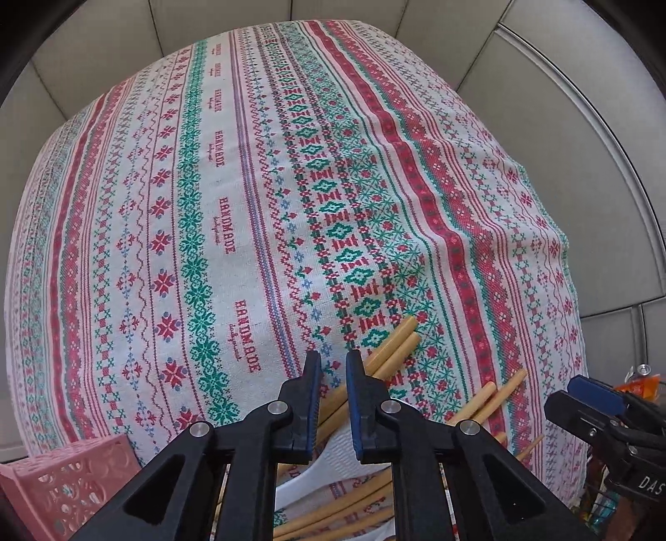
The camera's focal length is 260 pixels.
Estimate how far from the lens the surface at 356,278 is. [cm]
14.1
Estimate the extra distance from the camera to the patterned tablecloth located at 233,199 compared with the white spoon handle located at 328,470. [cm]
3.2
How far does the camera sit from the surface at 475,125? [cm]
19.9
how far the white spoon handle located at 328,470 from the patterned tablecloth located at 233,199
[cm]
17.4
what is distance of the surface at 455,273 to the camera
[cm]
15.4
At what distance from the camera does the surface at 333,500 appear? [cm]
11.7
